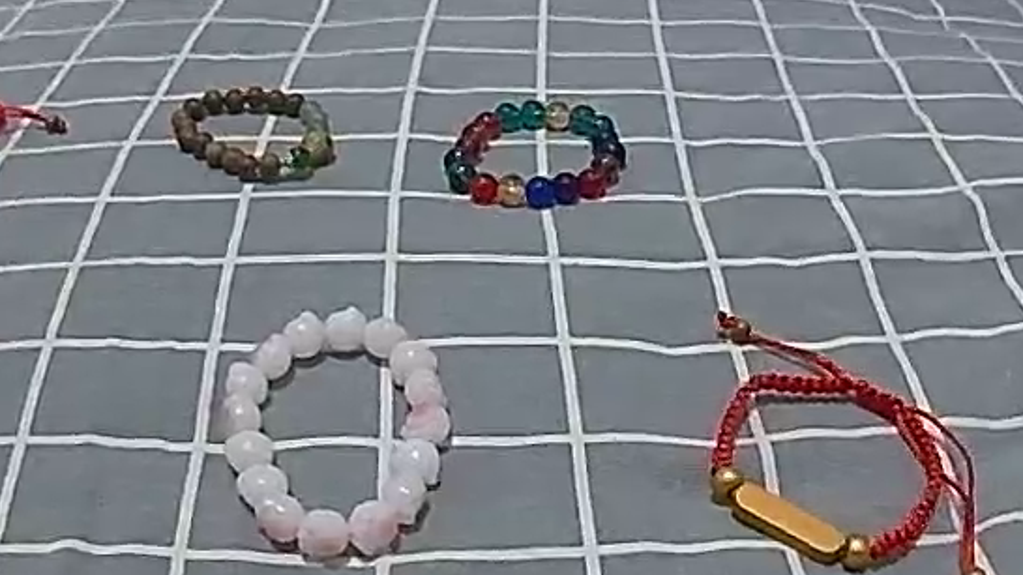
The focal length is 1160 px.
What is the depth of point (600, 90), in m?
0.435
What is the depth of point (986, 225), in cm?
36.9
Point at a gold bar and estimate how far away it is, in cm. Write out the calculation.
Pixel: (759, 510)
Edge pixels: (731, 494), (840, 551)
Span in the image = √((840 − 731)² + (551 − 494)²) = 123 px
Real span ≈ 3.1 cm
Depth = focal length × real span ÷ span in the image = 1160 × 3.1 ÷ 123 = 29.2 cm
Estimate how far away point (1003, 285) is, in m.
0.348
